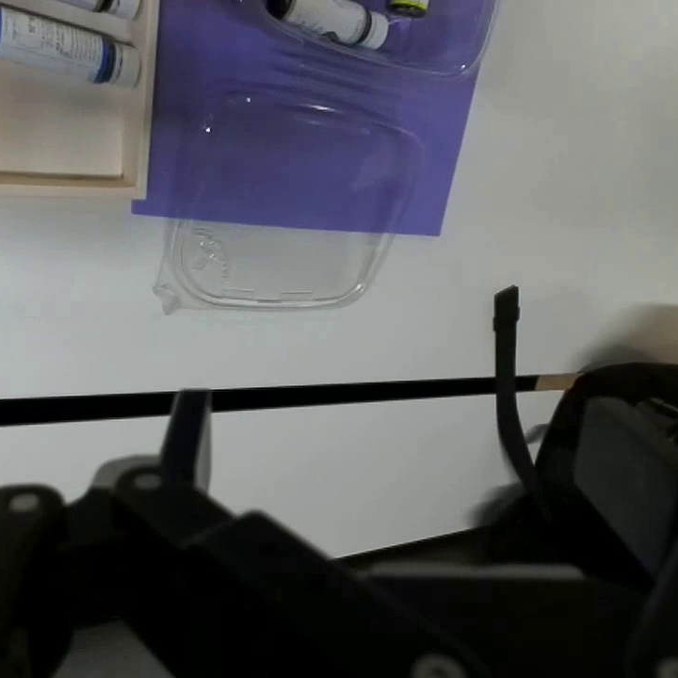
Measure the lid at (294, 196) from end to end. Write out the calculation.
Physical size ~ 14.7 cm
Edge pixels: (272, 308), (315, 94)
Apparent size = sqrt((315 - 272)**2 + (308 - 94)**2) = 218 px
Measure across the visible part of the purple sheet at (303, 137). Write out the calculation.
Physical size ~ 11.5 cm
Edge pixels: (292, 226), (316, 48)
Apparent size = sqrt((316 - 292)**2 + (226 - 48)**2) = 180 px
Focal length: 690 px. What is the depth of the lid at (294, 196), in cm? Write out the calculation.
Distance = focal length * physical size / apparent size = 690 * 14.7 / 218 = 46.5 cm
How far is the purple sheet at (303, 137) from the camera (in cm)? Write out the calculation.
Distance = focal length * physical size / apparent size = 690 * 11.5 / 180 = 44.1 cm
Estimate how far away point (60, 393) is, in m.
0.435
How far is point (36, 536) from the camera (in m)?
0.101
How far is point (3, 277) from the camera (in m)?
0.392
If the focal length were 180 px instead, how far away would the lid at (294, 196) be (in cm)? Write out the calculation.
Distance = focal length * physical size / apparent size = 180 * 14.7 / 218 = 12.1 cm
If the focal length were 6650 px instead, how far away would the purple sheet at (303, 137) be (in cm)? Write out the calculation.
Distance = focal length * physical size / apparent size = 6650 * 11.5 / 180 = 424.9 cm
